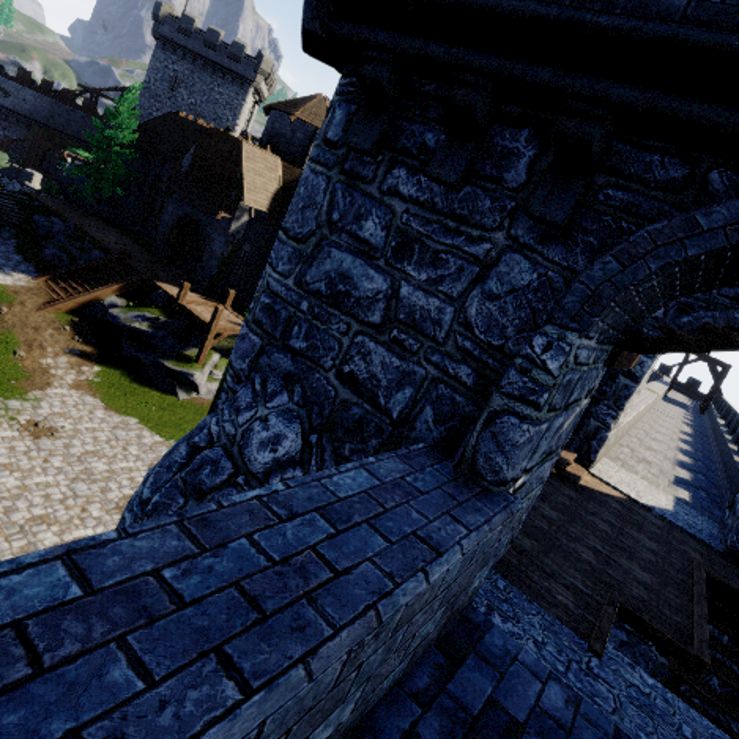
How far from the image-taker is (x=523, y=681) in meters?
3.82

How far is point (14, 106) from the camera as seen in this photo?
5196cm

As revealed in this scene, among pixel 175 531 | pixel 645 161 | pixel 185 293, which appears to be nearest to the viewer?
pixel 175 531

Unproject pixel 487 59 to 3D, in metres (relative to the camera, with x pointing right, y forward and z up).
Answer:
(0.93, 3.70, 2.42)

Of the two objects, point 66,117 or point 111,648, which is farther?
point 66,117

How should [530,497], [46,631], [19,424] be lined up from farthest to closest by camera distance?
[19,424] → [530,497] → [46,631]

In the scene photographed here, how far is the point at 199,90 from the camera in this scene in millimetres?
52065

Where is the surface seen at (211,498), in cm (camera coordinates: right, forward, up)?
(-149, 511, -123)

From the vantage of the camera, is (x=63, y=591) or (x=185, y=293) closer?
(x=63, y=591)

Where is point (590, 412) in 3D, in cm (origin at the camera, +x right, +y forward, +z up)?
(501, 1112, -94)

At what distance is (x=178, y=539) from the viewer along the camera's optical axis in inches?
89.0

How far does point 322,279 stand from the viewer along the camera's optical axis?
515cm

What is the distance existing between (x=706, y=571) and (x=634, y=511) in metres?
1.62

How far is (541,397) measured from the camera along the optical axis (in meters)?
3.78

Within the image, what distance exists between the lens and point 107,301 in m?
26.6

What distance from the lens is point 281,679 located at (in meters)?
1.85

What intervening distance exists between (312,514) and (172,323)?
1023 inches

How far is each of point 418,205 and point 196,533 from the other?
335 centimetres

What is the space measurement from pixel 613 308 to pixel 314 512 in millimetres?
2696

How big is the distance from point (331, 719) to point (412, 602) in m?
0.59

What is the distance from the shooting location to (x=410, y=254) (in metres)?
4.57

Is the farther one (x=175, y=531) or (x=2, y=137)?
(x=2, y=137)

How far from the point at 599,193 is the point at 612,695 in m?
4.55
